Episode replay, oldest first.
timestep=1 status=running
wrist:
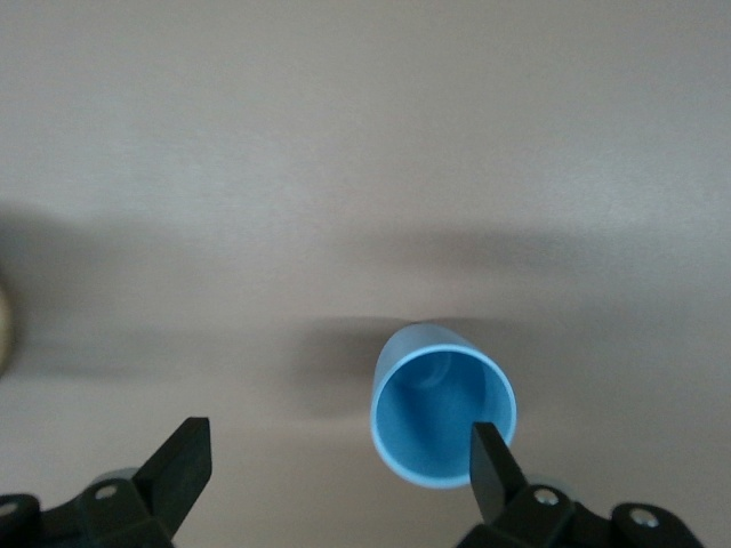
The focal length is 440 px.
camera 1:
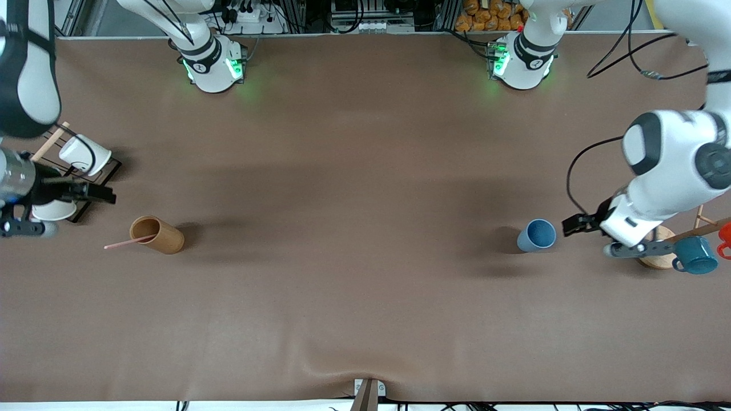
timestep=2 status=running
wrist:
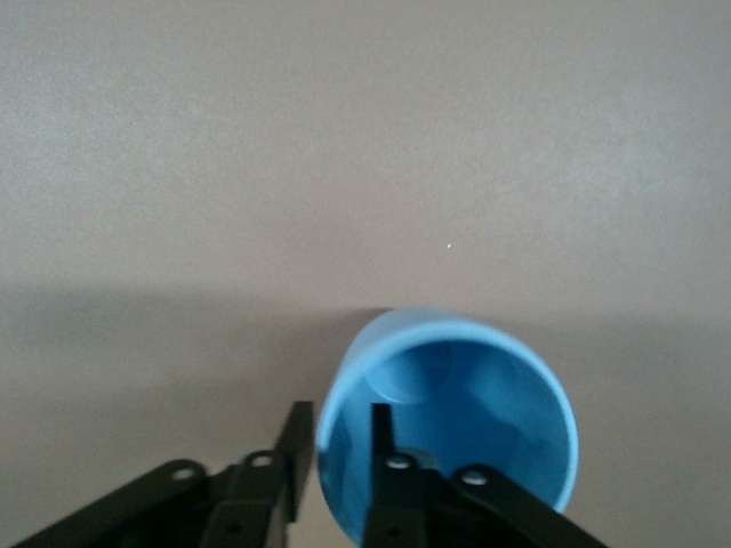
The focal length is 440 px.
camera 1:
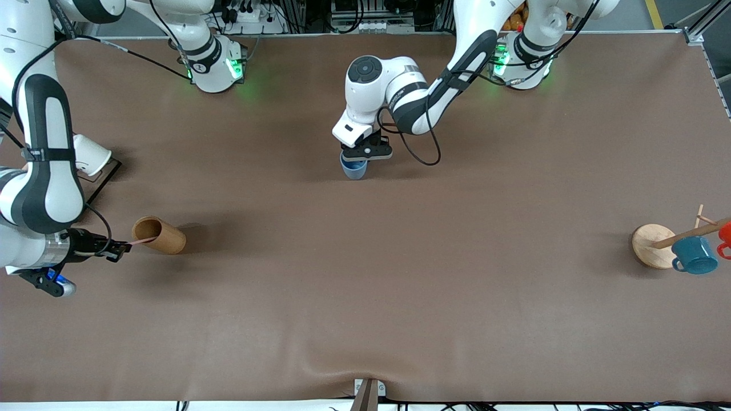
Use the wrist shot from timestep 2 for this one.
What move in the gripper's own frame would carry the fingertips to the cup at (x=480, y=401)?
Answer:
You'd move 0.061 m to the right, 0.003 m up and 0.038 m forward.
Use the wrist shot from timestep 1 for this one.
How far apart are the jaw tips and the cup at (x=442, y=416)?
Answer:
Around 0.151 m to the cup at (x=442, y=416).
